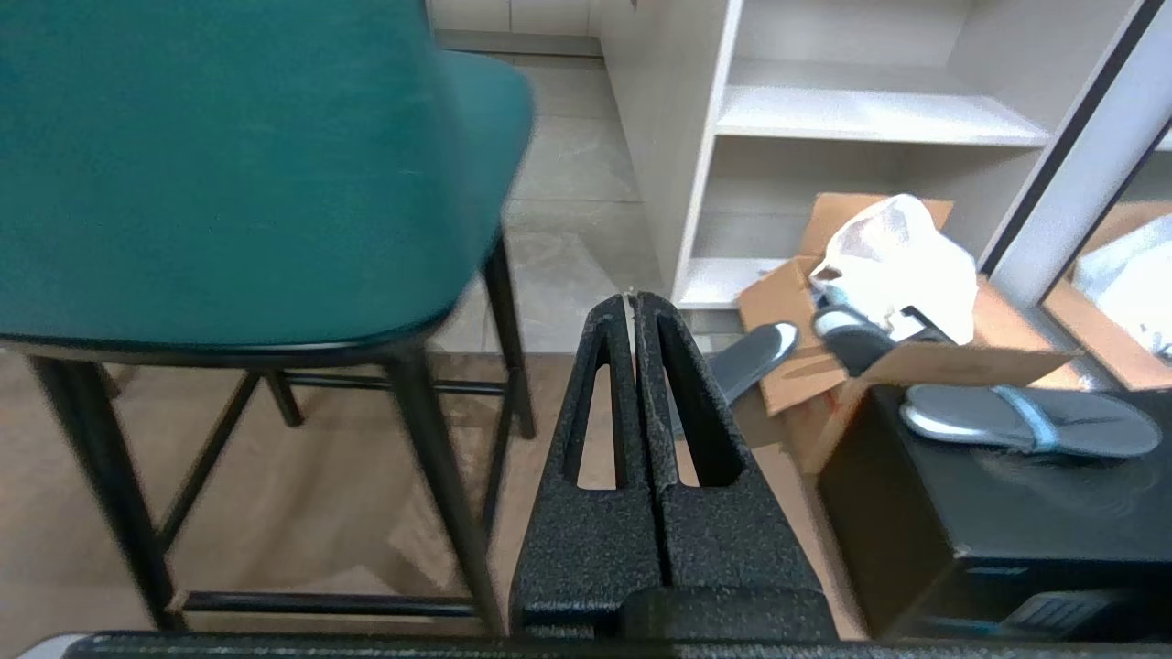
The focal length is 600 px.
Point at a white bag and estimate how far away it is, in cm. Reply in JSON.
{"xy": [893, 266], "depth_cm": 92.4}
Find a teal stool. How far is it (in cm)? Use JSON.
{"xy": [262, 154], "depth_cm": 25.6}
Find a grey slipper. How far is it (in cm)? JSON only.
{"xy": [1019, 419], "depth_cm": 69.7}
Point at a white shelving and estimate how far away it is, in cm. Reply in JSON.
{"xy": [791, 99], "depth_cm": 95.9}
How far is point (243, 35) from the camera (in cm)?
21.8
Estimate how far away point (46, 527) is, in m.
0.821
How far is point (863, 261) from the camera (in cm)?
94.6
